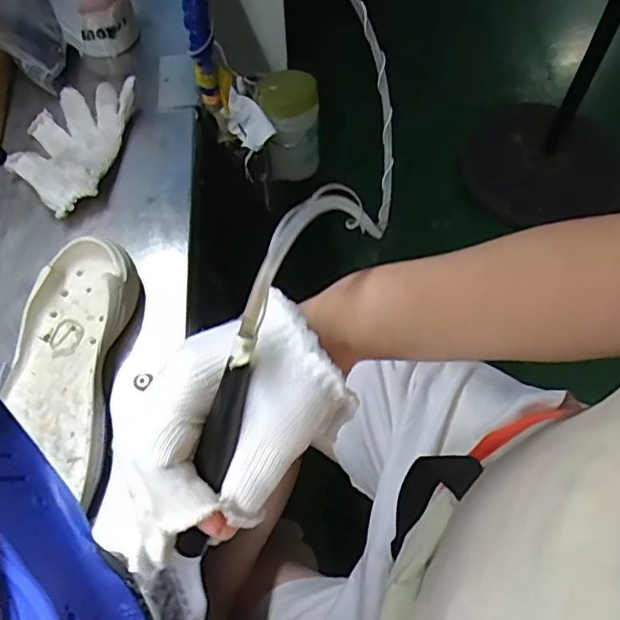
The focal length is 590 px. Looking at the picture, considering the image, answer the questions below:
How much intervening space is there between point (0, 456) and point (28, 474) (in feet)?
0.06

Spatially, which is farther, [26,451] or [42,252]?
[42,252]

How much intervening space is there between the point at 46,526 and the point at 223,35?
0.93 meters

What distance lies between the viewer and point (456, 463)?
43.3 cm

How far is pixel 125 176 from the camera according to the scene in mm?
629

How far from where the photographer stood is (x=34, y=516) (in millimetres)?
300

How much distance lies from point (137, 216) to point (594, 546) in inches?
20.72

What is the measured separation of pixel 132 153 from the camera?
2.093 feet

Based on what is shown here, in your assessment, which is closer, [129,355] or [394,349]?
[394,349]

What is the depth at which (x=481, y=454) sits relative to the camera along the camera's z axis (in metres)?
0.48

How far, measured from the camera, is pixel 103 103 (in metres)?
0.67

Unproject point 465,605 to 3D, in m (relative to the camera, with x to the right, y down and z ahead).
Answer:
(0.069, 0.131, 0.261)

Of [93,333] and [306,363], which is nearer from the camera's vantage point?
[306,363]

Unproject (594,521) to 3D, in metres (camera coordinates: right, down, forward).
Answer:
(0.105, 0.078, 0.218)

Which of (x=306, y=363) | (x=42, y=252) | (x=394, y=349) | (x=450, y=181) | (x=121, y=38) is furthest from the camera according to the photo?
(x=450, y=181)

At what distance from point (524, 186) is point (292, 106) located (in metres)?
1.01

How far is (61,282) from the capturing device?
1.790ft

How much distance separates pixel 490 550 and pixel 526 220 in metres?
1.40

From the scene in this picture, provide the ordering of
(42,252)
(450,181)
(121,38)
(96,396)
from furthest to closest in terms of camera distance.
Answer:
(450,181), (121,38), (42,252), (96,396)

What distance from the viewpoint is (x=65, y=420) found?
49.4 centimetres

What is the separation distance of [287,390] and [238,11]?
3.037 ft

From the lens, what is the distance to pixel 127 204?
0.62 meters

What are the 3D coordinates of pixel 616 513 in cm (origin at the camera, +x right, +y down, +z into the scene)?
(11.0, 7.3, 21.3)
